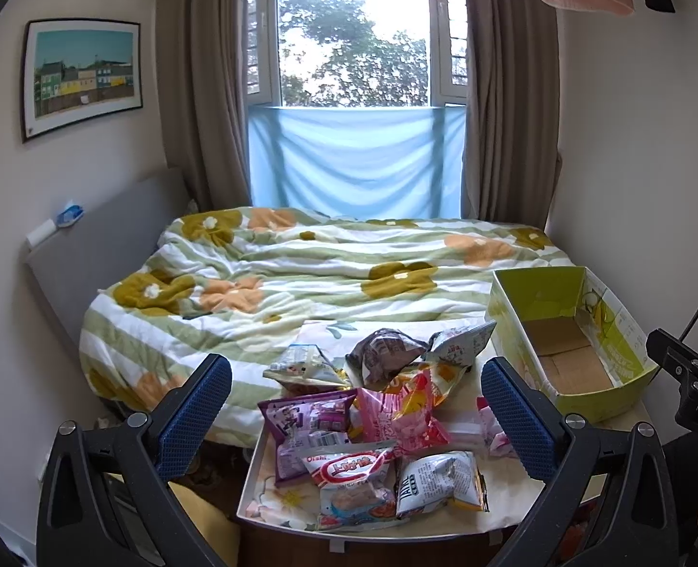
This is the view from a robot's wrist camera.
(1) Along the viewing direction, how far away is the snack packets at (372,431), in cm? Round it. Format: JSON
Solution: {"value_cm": 40}
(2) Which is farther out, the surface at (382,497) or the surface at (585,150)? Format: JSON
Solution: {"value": "surface at (585,150)"}
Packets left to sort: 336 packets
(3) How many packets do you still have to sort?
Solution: I still have 336 packets to sort.
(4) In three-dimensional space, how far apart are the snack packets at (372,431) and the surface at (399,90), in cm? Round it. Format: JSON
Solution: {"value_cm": 170}
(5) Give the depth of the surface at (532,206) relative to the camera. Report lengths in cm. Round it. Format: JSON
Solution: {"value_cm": 147}
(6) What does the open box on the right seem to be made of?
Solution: It seems to be made of cardboard.
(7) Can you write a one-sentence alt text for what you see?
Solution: A robot's two gripper fingers frame a small table of colorful snack bags and an open green box, with a bed and a bright window behind.
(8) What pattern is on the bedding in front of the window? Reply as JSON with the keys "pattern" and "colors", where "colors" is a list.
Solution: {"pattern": "stripes with large flowers", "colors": ["green", "white", "orange", "mustard yellow"]}
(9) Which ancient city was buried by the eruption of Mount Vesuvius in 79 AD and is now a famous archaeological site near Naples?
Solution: Pompeii was buried by the eruption of Mount Vesuvius in 79 AD.
